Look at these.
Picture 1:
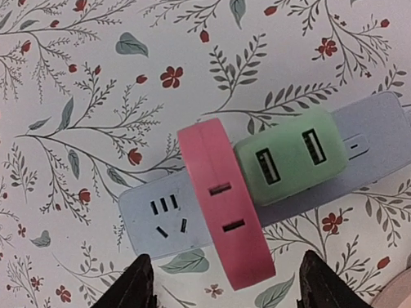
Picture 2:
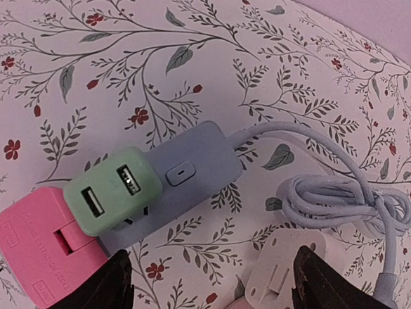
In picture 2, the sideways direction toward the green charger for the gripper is left.
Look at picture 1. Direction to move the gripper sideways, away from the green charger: left.
